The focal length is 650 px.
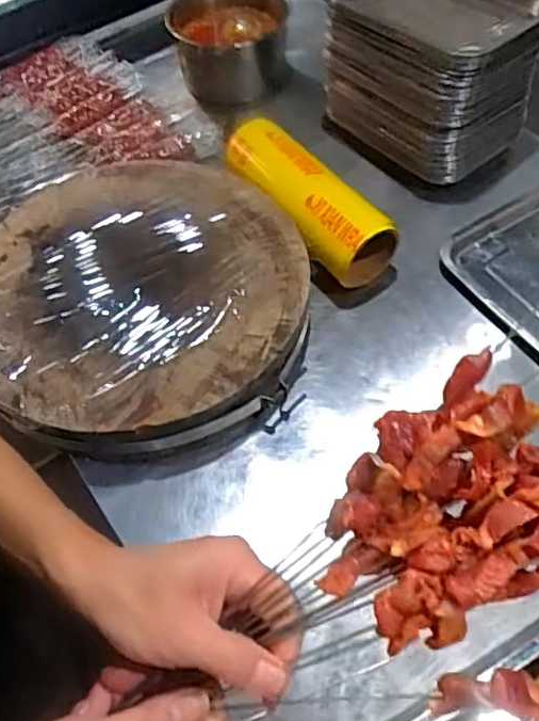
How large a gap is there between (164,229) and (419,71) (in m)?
0.36

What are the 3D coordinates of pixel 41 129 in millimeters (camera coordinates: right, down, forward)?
(-345, -348, 971)

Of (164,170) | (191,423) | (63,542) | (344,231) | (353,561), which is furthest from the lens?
(164,170)

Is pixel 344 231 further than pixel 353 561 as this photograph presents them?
Yes

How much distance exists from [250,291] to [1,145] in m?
0.54

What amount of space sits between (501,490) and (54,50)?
1.03 meters

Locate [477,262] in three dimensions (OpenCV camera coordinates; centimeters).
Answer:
(25.6, -12.0, 80.5)

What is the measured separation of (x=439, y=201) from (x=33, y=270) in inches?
20.88

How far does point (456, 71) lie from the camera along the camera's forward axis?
0.76 metres

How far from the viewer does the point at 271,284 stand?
2.358ft

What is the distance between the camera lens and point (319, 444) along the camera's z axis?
27.08 inches

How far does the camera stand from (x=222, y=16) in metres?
1.07

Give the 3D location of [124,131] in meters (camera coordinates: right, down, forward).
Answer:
(-0.208, -0.327, 0.924)

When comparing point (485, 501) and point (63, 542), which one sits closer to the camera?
point (485, 501)

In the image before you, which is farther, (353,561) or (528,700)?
(353,561)

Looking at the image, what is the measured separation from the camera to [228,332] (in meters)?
0.69

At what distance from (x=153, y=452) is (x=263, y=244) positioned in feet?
0.87

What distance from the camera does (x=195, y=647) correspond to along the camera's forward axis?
30.7 centimetres

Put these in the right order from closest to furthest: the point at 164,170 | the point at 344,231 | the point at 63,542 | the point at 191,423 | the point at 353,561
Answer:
the point at 353,561 → the point at 63,542 → the point at 191,423 → the point at 344,231 → the point at 164,170

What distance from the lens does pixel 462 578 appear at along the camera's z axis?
0.903 ft

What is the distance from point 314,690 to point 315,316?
39.5 cm

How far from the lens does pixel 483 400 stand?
29.9 cm

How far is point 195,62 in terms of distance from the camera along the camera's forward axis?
0.99 meters
